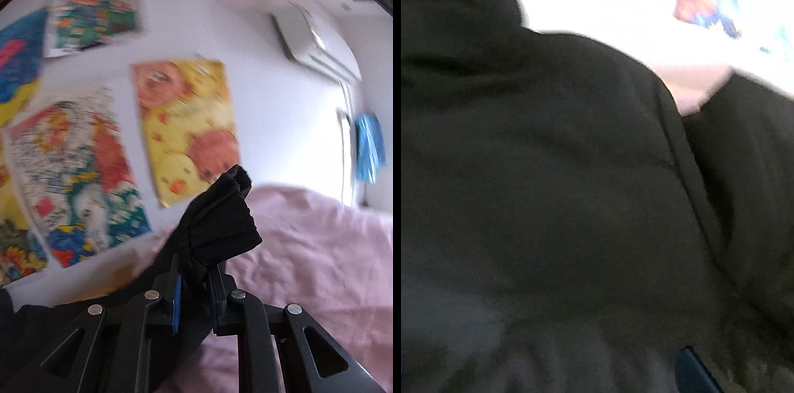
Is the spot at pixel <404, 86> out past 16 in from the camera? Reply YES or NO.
NO
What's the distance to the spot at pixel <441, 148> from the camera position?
6.6 in
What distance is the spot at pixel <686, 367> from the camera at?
3.8 in
